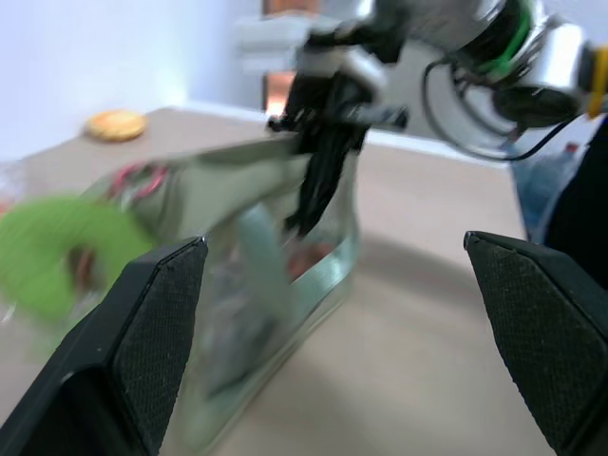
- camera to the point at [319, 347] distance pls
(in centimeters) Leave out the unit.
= 32.0
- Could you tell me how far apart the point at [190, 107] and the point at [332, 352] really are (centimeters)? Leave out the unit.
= 78.2
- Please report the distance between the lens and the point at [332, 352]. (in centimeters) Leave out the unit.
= 31.5
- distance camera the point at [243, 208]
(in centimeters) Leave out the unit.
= 21.5
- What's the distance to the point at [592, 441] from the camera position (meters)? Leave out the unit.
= 0.062
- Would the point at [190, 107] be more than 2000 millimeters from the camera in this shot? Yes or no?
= No
